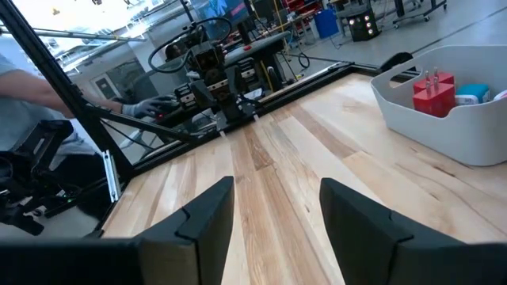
- Side of the small red plastic block at <433, 102> with respect to the end effector: left or right?
(A) left
(B) right
- (B) right
- How far to go forward till I'm level with the small red plastic block at <433, 102>?
(A) 24.4 centimeters
(B) 46.4 centimeters
(C) 12.8 centimeters
- (A) 24.4 centimeters
